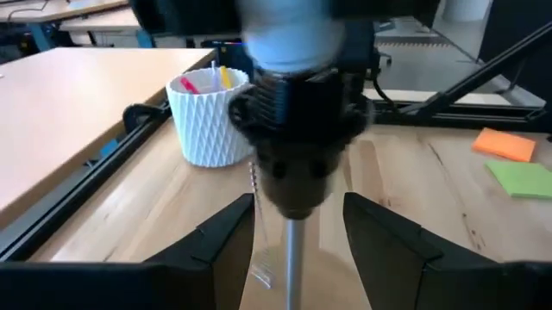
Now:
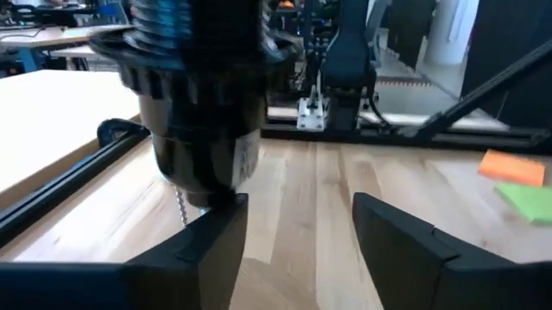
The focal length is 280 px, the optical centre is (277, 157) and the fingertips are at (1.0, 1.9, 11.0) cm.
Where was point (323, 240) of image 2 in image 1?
[326, 224]
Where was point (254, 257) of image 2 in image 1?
[263, 246]
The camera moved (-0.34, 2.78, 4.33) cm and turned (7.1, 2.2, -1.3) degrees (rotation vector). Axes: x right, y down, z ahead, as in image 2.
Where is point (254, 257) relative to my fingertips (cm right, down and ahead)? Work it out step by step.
Match in image 1: (263, 246)
Lens distortion: too large to triangulate
Depth by eye ≈ 27.3 cm
Right of the camera = (x − centre x) × depth / focal length = (254 − 277) × 27.3 / 280 = -2.2 cm
Down from the camera = (y − centre y) × depth / focal length = (257 − 157) × 27.3 / 280 = 9.8 cm
Offset = (right, down, depth) − fingertips = (-2.2, 9.8, 27.3) − (1.0, 1.9, 11.0) = (-3.2, 7.9, 16.3) cm
Would the fingertips close on that exact spot? no
